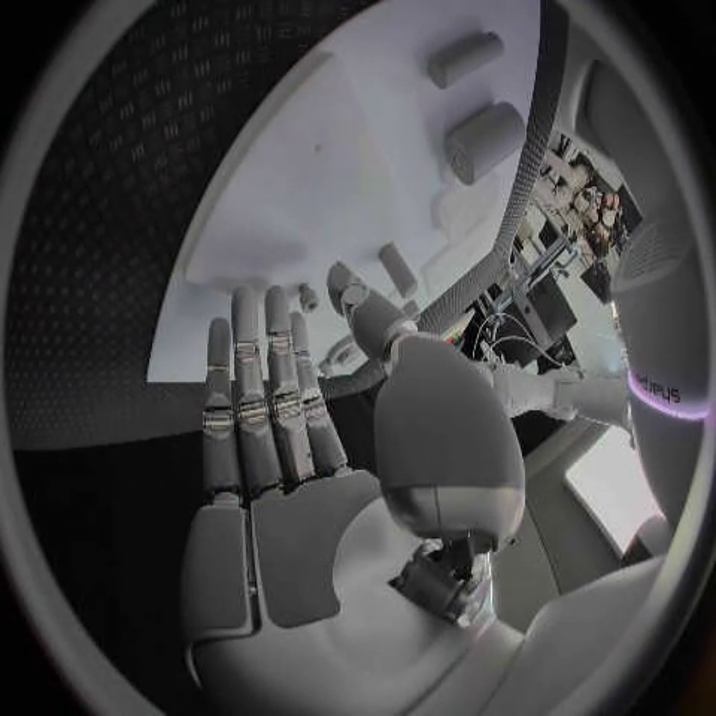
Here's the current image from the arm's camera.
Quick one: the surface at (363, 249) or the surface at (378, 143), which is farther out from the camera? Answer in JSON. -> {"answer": "surface at (363, 249)"}
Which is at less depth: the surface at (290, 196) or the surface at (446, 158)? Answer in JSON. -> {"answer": "surface at (290, 196)"}
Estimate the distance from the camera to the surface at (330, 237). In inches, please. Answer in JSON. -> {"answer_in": 4.6}
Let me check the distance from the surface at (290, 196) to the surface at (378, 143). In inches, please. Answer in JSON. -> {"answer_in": 2.1}
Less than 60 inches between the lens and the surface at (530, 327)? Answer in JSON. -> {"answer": true}
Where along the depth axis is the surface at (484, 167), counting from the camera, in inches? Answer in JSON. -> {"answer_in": 3.7}
